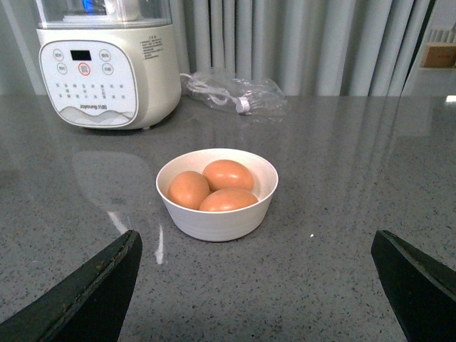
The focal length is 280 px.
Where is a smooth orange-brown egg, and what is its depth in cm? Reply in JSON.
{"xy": [229, 175], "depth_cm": 29.6}
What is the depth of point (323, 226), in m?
0.282
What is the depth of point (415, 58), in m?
0.663
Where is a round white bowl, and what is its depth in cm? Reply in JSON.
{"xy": [216, 224], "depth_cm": 23.9}
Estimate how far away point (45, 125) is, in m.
0.543
